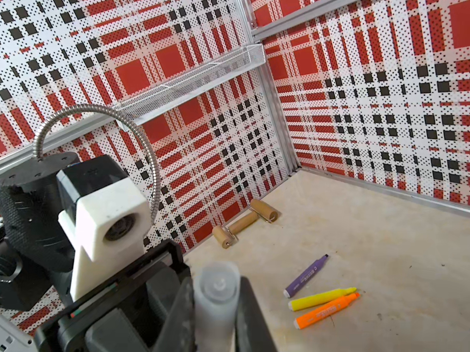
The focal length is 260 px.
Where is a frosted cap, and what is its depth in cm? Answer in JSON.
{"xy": [220, 275], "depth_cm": 8.5}
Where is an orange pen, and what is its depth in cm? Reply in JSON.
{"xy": [340, 303], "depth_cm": 44.6}
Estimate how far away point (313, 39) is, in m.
0.671
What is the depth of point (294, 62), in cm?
75.7
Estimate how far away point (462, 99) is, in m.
0.480
